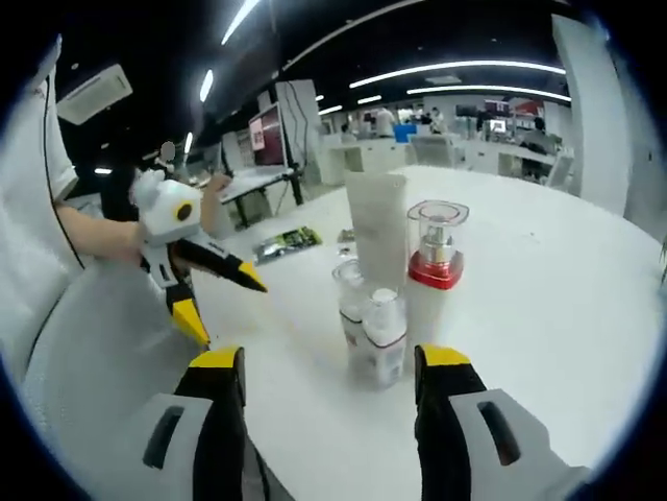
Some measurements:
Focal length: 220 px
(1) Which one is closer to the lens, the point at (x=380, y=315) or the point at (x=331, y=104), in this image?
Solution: point at (x=380, y=315)
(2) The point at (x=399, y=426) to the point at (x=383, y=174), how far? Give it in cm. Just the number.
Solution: 21.4
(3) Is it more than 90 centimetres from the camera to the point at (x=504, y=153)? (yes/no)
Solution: Yes
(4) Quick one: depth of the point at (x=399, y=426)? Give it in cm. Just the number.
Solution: 14.7
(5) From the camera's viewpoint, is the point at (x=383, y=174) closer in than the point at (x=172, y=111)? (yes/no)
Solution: Yes
